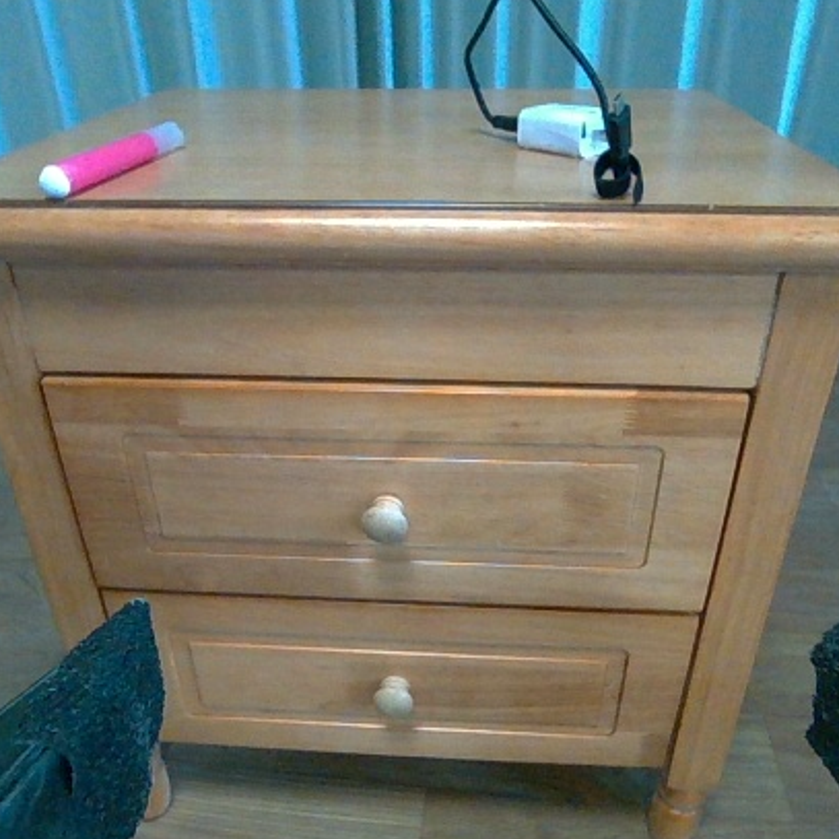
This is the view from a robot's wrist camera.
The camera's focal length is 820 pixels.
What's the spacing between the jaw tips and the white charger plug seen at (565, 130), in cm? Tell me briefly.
It's 41.4 centimetres.
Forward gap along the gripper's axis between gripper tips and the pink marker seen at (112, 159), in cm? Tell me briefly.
36.5 centimetres ahead.
